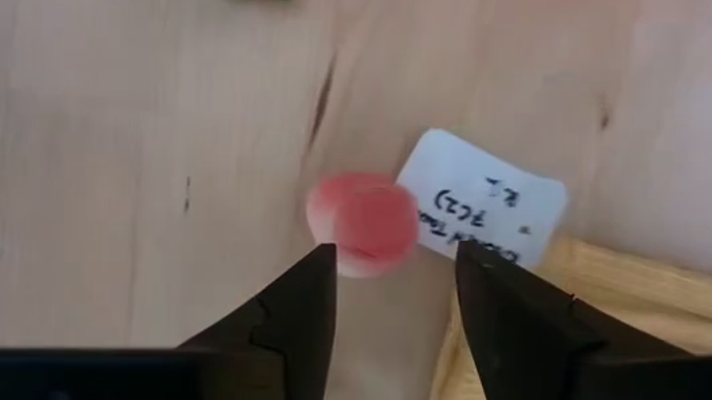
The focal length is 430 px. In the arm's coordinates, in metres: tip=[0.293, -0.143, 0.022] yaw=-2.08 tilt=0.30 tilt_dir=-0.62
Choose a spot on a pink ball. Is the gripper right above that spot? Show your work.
Pink ball: at (362, 208)
Going straight down, the gripper lands at: (386, 261)
Offset right in the image ≈ -0.007 m
Offset up in the image ≈ 0.014 m
Image right, in the arm's axes = (cos(yaw), sin(yaw)) = (cos(-2.08), sin(-2.08)) = (-0.487, -0.873)
Image up, in the arm's axes = (-sin(yaw), cos(yaw)) = (0.873, -0.487)
Move = offset right * image right + offset up * image up = -0.007 * (-0.487, -0.873) + 0.014 * (0.873, -0.487) = (0.016, -0.001) m
New position = tip + move = (0.293, -0.143) + (0.016, -0.001) = (0.309, -0.144) m
Length of the move = sqrt(0.016^2 + (-0.001)^2) = 0.016 m
Lined up (within 0.02 m)? 0.016 < 0.02, so yes
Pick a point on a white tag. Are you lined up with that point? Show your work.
White tag: at (486, 202)
Going straight down, the gripper lands at: (386, 261)
Offset right in the image ≈ 0.027 m
Offset up in the image ≈ 0.014 m
Image right, in the arm's axes = (cos(yaw), sin(yaw)) = (cos(-2.08), sin(-2.08)) = (-0.487, -0.873)
Image up, in the arm's axes = (-sin(yaw), cos(yaw)) = (0.873, -0.487)
Move = offset right * image right + offset up * image up = 0.027 * (-0.487, -0.873) + 0.014 * (0.873, -0.487) = (-0.001, -0.030) m
New position = tip + move = (0.293, -0.143) + (-0.001, -0.030) = (0.292, -0.173) m
Length of the move = sqrt((-0.001)^2 + (-0.030)^2) = 0.030 m
Lined up (within 0.02 m)? 0.030 >= 0.02, so no
